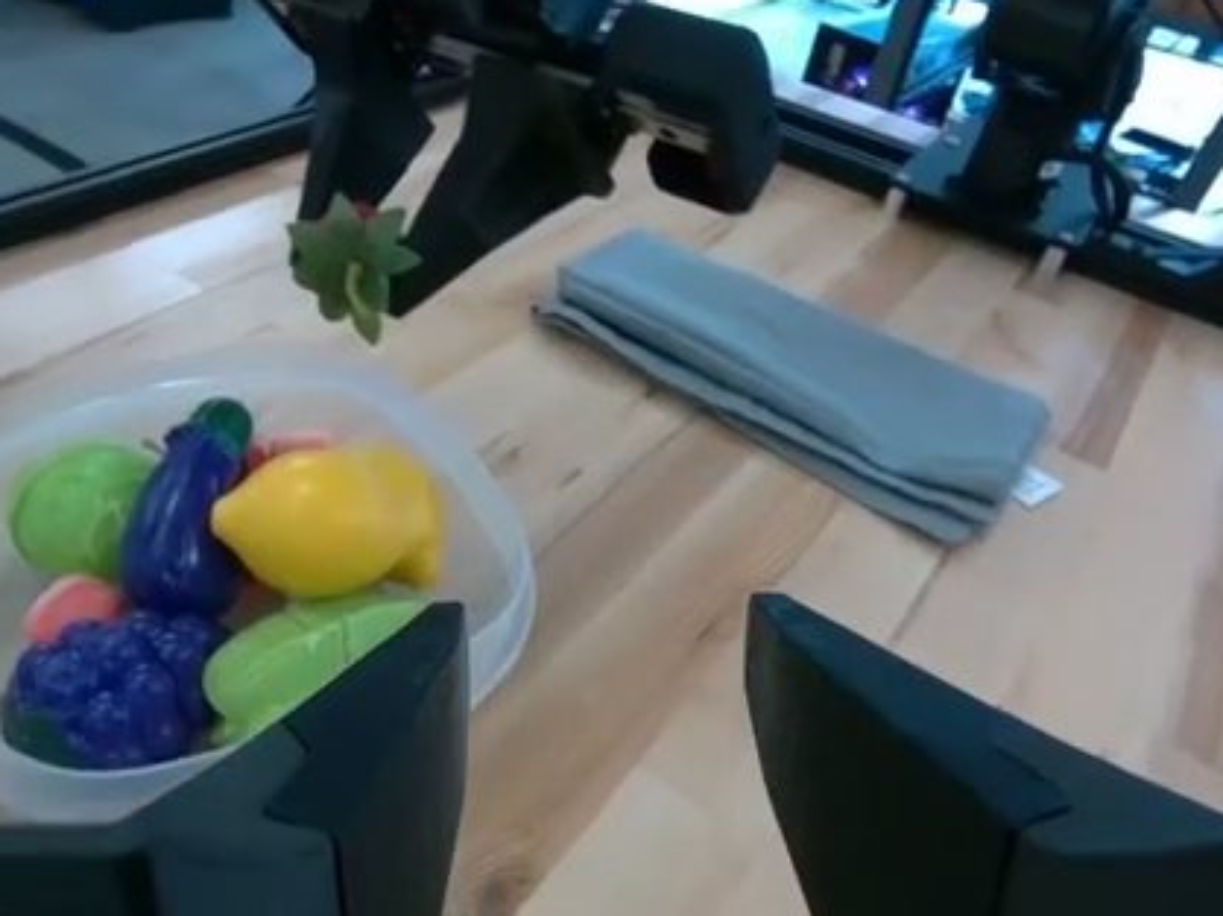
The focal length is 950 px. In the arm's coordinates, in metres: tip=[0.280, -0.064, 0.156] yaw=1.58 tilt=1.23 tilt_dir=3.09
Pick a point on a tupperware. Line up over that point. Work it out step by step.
Tupperware: pixel (504, 598)
Spot straight below the gripper: below the picture
Error right in the picture ≈ 0.008 m
Error up in the picture ≈ 0.123 m
Picture right, in the arm's axes = (cos(yaw), sin(yaw)) = (cos(1.58), sin(1.58)) = (-0.009, 1.000)
Picture up, in the arm's axes = (-sin(yaw), cos(yaw)) = (-1.000, -0.009)
Move = error right × picture right + error up × picture up = 0.008 × (-0.009, 1.000) + 0.123 × (-1.000, -0.009) = (-0.123, 0.007) m
Goal = tip + move = (0.280, -0.064) + (-0.123, 0.007) = (0.157, -0.057) m
Distance to move = √((-0.123)² + 0.007²) = 0.123 m
Lined up before the move (within 0.02 m)? 0.123 ≥ 0.02, so no
